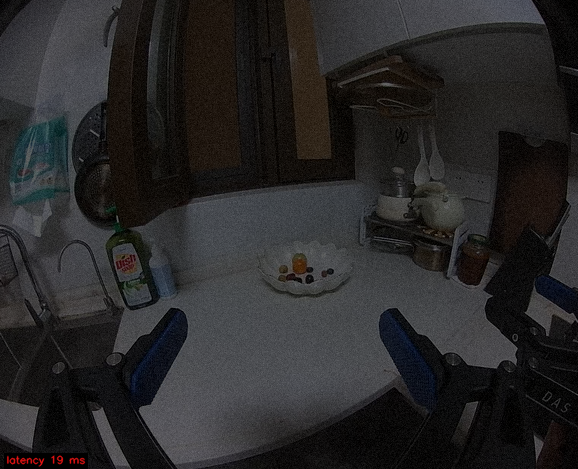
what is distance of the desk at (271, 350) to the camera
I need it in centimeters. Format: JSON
{"estimate_cm": 41.9}
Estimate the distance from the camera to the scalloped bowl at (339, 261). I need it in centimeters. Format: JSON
{"estimate_cm": 71.2}
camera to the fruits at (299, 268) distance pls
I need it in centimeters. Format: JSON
{"estimate_cm": 71.1}
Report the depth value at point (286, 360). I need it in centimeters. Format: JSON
{"estimate_cm": 39.2}
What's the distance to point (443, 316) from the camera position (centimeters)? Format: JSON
{"estimate_cm": 45.2}
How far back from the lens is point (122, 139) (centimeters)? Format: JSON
{"estimate_cm": 30.7}
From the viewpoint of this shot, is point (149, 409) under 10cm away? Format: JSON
{"estimate": false}
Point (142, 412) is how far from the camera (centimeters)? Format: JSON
{"estimate_cm": 24.7}
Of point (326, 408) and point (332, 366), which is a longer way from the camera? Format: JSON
{"estimate": "point (332, 366)"}
